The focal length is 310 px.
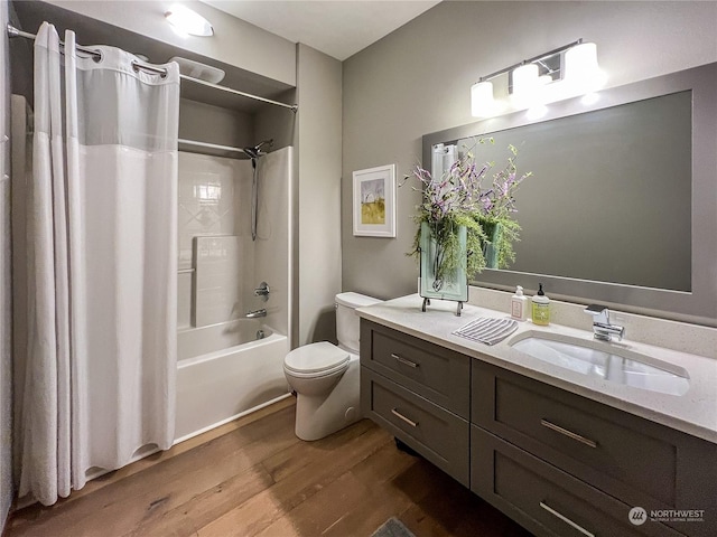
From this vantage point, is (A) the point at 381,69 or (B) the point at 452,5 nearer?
(B) the point at 452,5

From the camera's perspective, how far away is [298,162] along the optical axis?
7.48 ft

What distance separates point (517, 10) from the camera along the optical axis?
148 centimetres

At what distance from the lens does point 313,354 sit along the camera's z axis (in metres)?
1.97

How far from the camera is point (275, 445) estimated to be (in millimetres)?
1836

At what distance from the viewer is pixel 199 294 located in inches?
102

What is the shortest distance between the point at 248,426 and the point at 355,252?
1.40 metres

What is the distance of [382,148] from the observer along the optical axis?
216 cm

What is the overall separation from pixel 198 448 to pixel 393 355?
134cm

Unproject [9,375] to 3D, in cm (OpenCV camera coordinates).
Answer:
(-151, 46, 137)

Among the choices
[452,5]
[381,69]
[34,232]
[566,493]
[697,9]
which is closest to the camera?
[566,493]

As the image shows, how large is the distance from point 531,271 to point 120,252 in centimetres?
198

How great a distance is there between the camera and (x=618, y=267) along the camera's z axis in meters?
1.24

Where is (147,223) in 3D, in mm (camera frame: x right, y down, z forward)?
(-1117, -240, 1666)

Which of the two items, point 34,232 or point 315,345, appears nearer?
point 34,232

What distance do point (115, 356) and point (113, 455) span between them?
20.1 inches

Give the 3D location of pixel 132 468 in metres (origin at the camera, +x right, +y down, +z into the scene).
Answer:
(-1.20, 1.06, 1.67)

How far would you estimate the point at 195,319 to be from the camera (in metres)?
2.56

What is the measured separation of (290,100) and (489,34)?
1.38 metres

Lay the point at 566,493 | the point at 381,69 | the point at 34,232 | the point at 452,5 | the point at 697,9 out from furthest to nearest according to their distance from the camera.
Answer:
1. the point at 381,69
2. the point at 452,5
3. the point at 34,232
4. the point at 697,9
5. the point at 566,493

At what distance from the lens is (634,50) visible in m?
1.18

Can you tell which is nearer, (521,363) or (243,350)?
(521,363)

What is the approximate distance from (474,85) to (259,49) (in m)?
1.41
